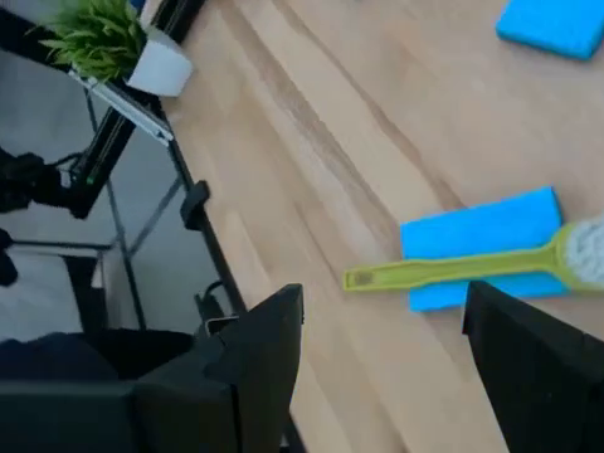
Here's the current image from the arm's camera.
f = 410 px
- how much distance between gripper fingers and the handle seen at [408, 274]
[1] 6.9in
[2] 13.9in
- [1]
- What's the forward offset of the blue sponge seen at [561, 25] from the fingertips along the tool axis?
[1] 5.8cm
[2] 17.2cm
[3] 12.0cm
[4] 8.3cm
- [2]
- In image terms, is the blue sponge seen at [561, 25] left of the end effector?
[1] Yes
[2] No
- [2]
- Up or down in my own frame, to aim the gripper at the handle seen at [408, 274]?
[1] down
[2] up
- [1]
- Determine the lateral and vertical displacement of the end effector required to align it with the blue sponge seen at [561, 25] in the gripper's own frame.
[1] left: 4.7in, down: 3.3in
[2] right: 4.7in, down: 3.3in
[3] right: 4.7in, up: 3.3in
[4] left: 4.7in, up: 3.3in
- [3]
